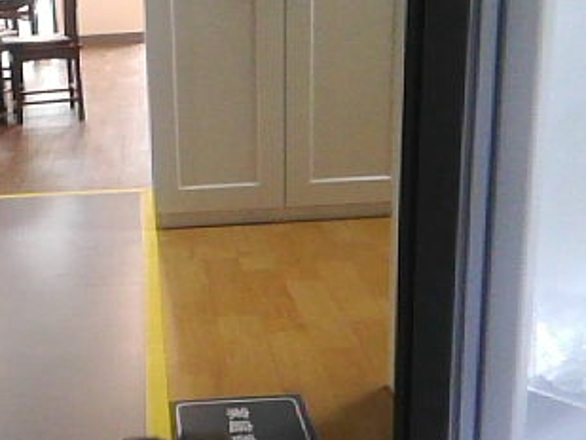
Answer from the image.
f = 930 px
[request] door visible?
[reply] Yes
